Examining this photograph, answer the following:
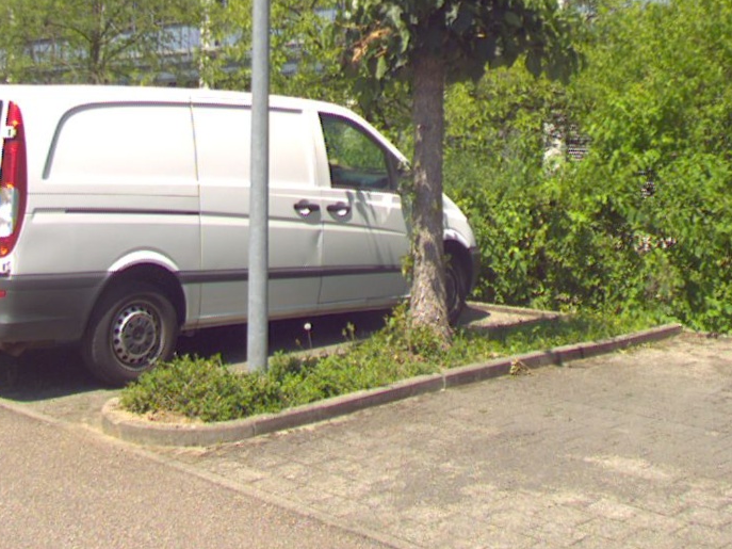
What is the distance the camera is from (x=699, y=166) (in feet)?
33.6

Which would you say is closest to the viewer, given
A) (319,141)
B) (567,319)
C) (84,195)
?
(84,195)

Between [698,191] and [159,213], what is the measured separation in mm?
4840

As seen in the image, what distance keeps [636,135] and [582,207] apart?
1.65 m

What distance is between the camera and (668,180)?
9462mm

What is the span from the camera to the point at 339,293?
803cm

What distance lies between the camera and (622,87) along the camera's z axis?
36.3 feet

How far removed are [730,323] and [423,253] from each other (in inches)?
96.1

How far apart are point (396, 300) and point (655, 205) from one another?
2589 millimetres

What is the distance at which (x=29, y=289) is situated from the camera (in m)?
6.04

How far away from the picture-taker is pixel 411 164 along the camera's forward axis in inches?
346

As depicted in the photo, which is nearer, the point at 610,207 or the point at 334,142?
the point at 334,142

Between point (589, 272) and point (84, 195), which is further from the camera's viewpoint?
point (589, 272)

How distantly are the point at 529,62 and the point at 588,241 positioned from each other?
2.48m

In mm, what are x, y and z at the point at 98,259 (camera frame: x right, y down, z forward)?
(-1619, -86, 6350)

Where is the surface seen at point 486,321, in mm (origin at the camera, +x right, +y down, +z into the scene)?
(1046, 384, 9654)

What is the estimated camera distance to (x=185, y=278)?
22.6 ft

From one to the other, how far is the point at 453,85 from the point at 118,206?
7.91ft

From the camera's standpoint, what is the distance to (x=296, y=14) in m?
14.2

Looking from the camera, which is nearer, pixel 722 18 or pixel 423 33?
pixel 423 33

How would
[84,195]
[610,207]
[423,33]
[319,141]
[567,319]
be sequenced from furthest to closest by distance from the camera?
1. [610,207]
2. [567,319]
3. [319,141]
4. [423,33]
5. [84,195]

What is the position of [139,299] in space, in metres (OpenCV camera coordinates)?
(-1.42, 0.14, 6.58)

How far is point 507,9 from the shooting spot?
683cm
